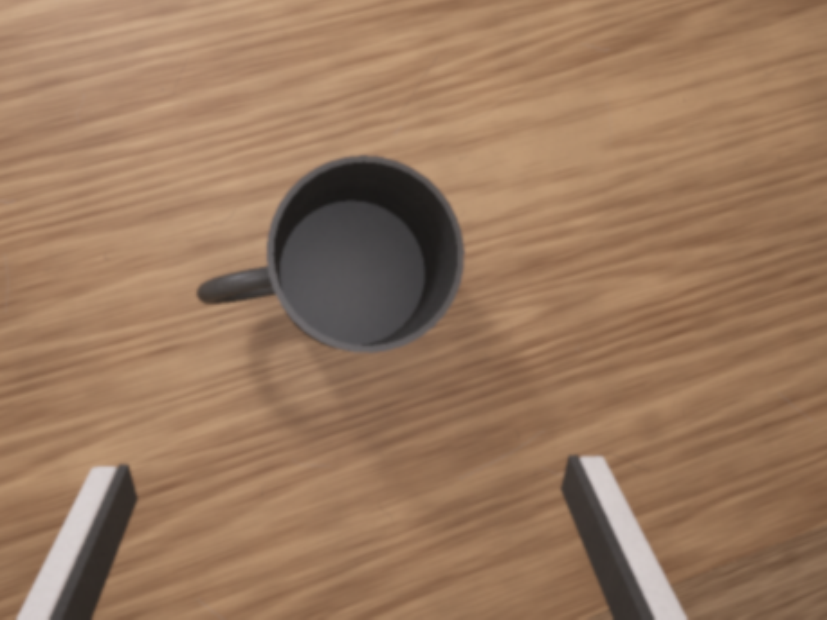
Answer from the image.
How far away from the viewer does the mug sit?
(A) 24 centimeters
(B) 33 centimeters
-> (B) 33 centimeters
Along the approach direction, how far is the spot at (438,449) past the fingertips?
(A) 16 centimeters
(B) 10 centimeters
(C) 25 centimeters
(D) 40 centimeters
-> (A) 16 centimeters
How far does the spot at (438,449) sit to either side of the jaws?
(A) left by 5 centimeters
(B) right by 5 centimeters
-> (B) right by 5 centimeters
